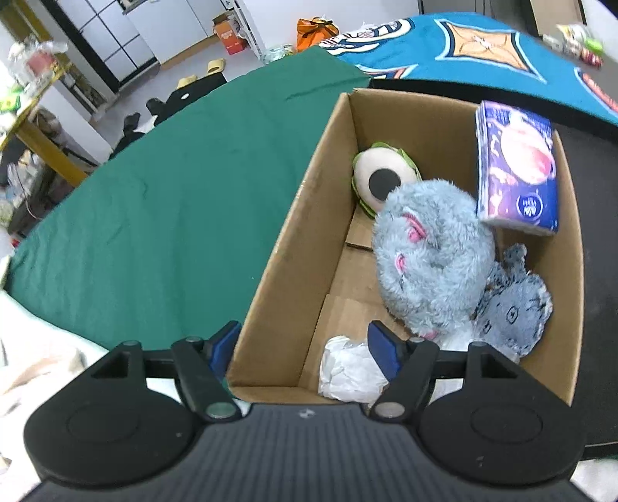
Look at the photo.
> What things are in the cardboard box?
The box holds a fluffy toy, a round toy with an eye-like circle, a small toy with a face, a small printed carton and some crumpled white material.
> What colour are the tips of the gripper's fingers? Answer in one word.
Blue
> Which sits further from the lens, the green cloth @ <162, 201> or the spot at pixel <242, 40>?
spot at pixel <242, 40>
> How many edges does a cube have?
Twelve edges
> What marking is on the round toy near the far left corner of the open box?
It has a dark circle on a pale background, like the pupil of an eye.
> Tell me the distance between the spot at pixel <352, 351> and the green cloth @ <162, 201>. (Unit: cm) Just the number.
31.5
